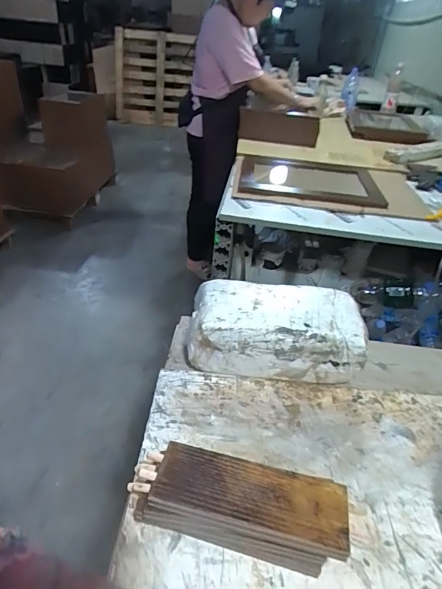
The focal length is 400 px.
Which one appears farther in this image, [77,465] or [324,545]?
[77,465]

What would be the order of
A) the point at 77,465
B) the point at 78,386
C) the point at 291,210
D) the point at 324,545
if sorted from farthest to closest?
the point at 78,386, the point at 77,465, the point at 291,210, the point at 324,545

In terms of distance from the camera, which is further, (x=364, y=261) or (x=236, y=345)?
(x=364, y=261)

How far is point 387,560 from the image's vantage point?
398mm

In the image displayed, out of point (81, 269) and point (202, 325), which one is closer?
point (202, 325)

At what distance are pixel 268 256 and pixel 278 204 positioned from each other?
325 mm

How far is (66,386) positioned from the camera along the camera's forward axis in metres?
1.74

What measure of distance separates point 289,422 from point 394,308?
101.1cm

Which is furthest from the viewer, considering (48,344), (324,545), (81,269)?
(81,269)

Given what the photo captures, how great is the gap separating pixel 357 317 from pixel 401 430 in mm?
160

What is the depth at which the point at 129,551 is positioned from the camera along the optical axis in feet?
1.25

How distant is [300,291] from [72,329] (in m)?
1.79

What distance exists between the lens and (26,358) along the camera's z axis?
6.430 ft

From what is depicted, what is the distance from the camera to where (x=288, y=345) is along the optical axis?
1.766 feet

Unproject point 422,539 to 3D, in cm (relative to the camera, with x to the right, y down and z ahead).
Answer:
(21.2, 25.9, 41.9)

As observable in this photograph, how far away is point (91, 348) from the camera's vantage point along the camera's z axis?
6.482 feet

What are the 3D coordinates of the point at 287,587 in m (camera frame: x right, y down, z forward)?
(0.062, 0.273, 0.369)

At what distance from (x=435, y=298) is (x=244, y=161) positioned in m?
0.82

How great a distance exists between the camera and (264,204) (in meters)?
1.22

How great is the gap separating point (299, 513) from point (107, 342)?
1768 mm

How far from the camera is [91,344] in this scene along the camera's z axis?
79.21 inches

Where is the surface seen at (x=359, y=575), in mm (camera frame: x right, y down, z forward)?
(134, 272, 384)

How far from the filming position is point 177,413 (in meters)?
0.52
